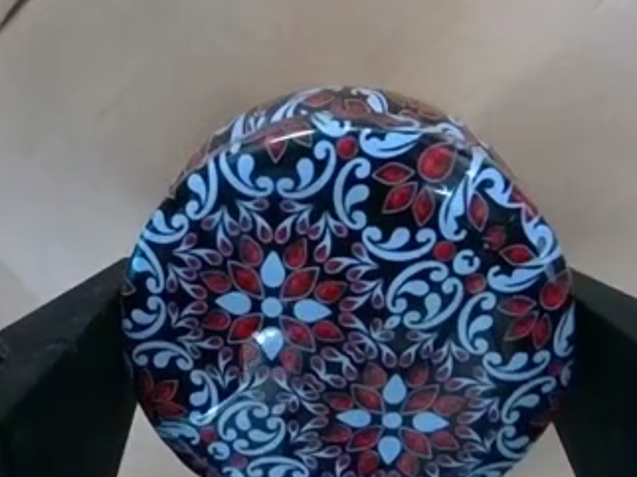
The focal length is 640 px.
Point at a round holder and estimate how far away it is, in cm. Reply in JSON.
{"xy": [347, 311], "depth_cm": 8.3}
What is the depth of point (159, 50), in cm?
11.4
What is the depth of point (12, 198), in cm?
12.6
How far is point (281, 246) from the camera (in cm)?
8.1
